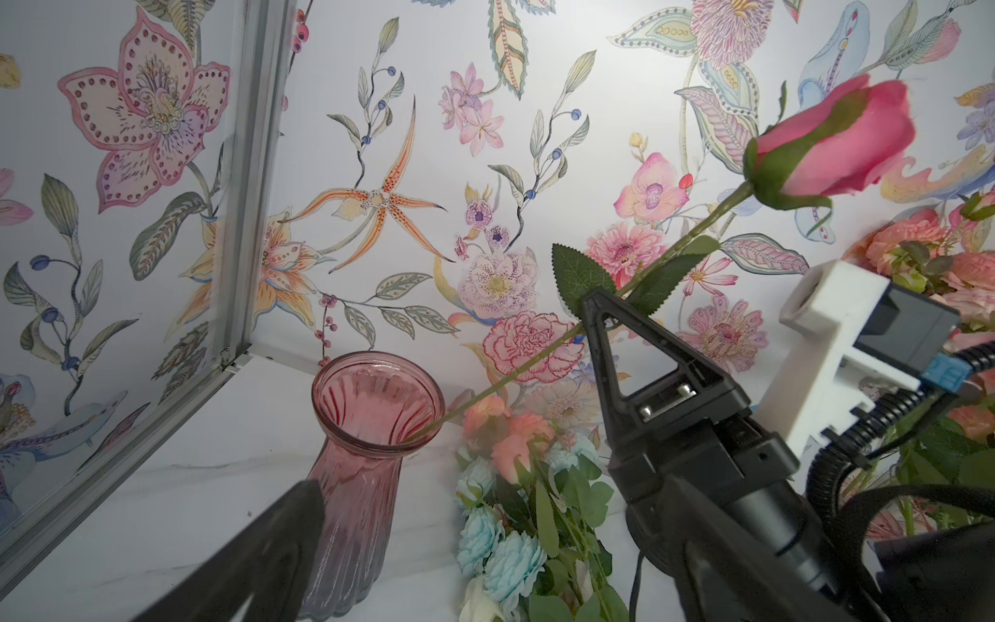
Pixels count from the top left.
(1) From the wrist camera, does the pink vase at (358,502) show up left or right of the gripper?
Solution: left
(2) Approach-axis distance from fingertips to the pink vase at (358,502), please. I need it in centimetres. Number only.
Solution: 11.5
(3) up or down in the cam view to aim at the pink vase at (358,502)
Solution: down
